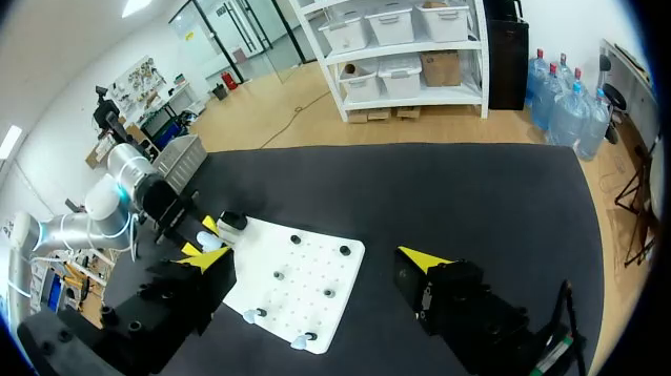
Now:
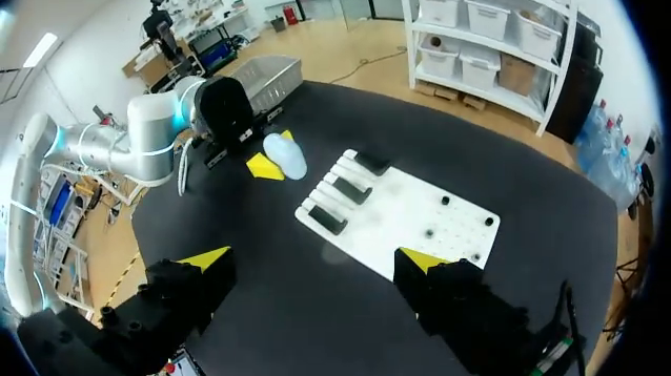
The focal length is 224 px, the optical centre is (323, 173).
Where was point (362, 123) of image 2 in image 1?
[240, 183]
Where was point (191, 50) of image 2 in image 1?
[145, 134]
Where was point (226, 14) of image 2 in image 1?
[170, 91]
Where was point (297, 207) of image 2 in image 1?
hidden
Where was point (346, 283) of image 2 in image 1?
[225, 326]
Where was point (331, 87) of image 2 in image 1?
[225, 155]
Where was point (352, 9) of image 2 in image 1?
[282, 60]
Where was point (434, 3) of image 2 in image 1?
[339, 31]
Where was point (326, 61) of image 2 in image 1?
[265, 119]
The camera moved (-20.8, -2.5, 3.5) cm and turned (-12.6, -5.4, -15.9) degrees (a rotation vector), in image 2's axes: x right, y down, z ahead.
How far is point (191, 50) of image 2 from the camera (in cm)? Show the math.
In image 1: (145, 134)
Lens distortion: too large to triangulate
Depth by eye: about 257.2 cm
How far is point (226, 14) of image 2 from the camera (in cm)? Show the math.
In image 1: (170, 91)
Lens distortion: too large to triangulate
Depth by eye: about 310.6 cm
